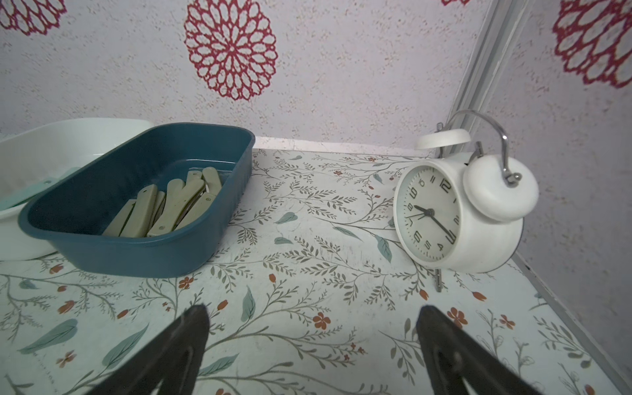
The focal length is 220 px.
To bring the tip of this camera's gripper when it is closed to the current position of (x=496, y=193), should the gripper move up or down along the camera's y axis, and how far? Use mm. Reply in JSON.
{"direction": "up", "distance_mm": 51}

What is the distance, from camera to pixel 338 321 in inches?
7.84

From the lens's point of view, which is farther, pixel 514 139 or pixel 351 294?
pixel 514 139

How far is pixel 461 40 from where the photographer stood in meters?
0.395

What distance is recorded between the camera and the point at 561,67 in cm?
29.0

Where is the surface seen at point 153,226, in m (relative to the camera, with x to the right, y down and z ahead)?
(-0.180, 0.035, 0.249)

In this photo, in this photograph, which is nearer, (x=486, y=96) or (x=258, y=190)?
(x=258, y=190)

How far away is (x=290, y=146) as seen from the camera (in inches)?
19.86

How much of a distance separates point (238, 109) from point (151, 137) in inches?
7.26

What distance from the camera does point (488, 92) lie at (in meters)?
0.400

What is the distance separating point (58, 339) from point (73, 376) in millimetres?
39

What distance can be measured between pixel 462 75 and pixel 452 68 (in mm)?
26

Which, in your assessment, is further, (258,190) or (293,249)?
(258,190)

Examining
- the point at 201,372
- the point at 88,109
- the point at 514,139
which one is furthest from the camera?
the point at 88,109

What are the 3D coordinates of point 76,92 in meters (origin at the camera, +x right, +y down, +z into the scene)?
(-0.489, -0.193, 0.455)

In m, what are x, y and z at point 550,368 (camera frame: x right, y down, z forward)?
(0.192, 0.132, 0.178)

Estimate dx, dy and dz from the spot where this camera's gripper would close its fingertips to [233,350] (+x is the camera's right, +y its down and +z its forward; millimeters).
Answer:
(-65, 68, 83)

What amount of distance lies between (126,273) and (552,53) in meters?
0.572

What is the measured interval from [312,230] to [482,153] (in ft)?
0.628

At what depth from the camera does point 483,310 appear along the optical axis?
213 millimetres

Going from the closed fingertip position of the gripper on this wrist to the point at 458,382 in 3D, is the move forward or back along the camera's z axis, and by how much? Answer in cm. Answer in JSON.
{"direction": "back", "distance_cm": 1.7}

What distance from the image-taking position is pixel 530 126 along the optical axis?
0.328 metres

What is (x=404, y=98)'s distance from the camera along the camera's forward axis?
0.450 meters

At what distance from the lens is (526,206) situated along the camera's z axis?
0.512 ft

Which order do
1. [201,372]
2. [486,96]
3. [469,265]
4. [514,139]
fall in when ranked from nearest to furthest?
[201,372] < [469,265] < [514,139] < [486,96]

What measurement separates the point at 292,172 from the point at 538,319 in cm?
34.7

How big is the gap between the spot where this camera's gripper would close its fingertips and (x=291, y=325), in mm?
117
